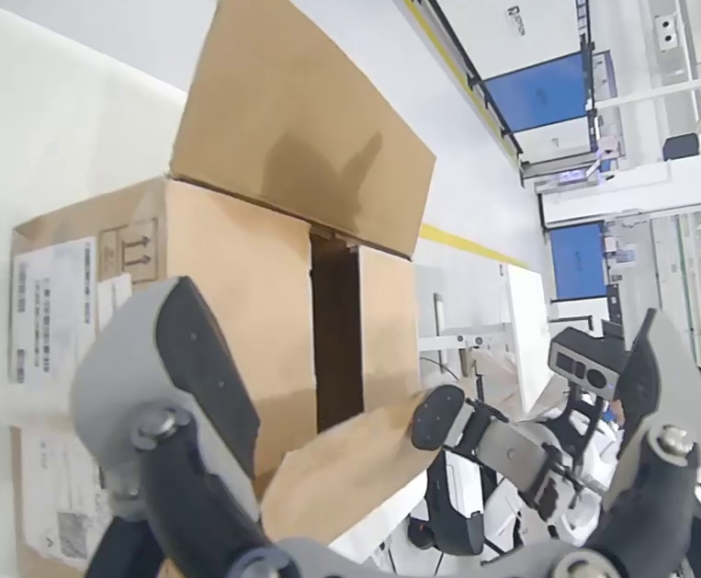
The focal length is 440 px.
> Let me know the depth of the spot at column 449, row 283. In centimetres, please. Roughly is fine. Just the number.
303
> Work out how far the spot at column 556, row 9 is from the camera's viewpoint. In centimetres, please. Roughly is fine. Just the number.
296
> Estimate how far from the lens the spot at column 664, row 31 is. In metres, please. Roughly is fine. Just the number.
4.82
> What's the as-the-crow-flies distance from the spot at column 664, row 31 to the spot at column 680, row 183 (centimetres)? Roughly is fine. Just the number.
193
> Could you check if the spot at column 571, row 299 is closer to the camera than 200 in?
no
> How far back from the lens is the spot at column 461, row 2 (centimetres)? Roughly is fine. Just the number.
296
